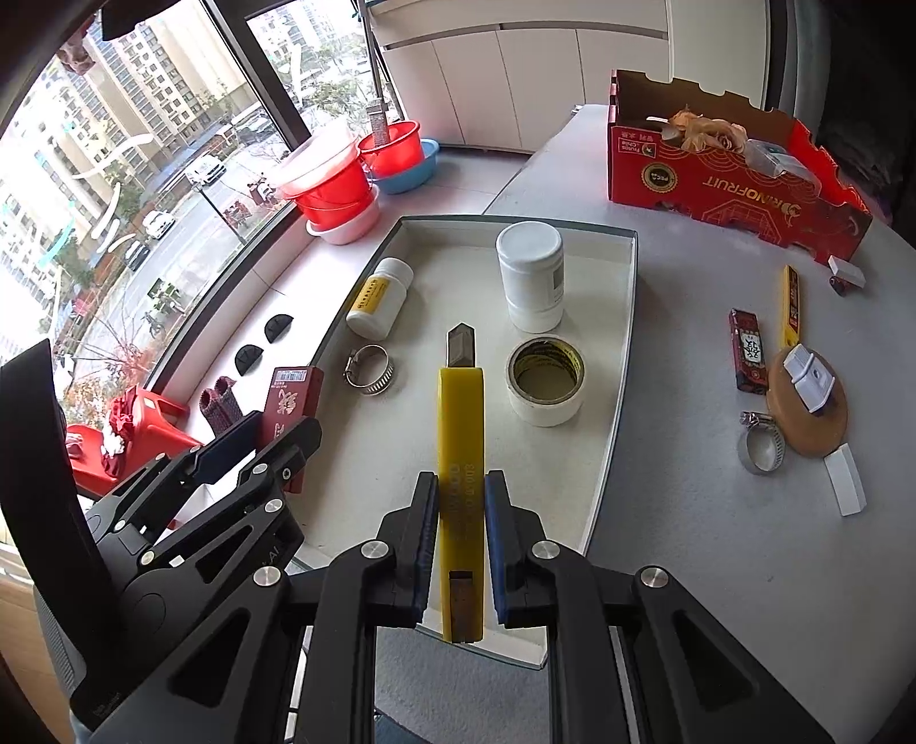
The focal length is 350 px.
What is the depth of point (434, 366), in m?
0.249
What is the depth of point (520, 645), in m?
0.159
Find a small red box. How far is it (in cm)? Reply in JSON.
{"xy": [293, 391], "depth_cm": 17.4}
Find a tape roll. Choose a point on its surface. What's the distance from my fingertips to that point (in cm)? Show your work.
Where the fingertips would meet: at (465, 488), depth ≈ 12.9 cm
Tape roll: at (545, 370), depth ≈ 22.5 cm
Forward = object depth − fingertip depth = 22.5 − 12.9 = 9.6 cm
Right of the fingertips ≈ 5.3 cm
Down from the fingertips ≈ -5.0 cm
Distance = √(forward² + right² + down²) = √(9.6² + 5.3² + (-5.0)²) = 12.1 cm
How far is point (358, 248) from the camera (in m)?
1.224
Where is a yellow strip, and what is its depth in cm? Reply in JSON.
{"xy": [459, 383], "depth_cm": 12.0}
